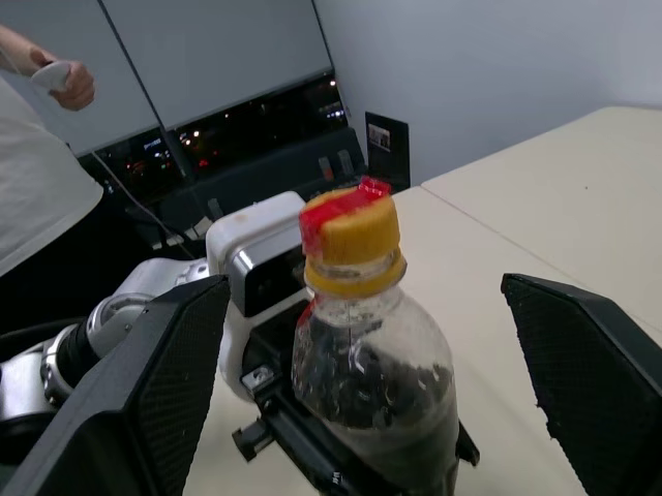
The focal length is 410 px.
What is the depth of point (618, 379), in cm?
6.4
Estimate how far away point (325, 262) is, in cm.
10.4
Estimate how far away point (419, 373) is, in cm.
11.9
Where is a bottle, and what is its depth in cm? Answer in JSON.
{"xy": [373, 364], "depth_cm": 11.6}
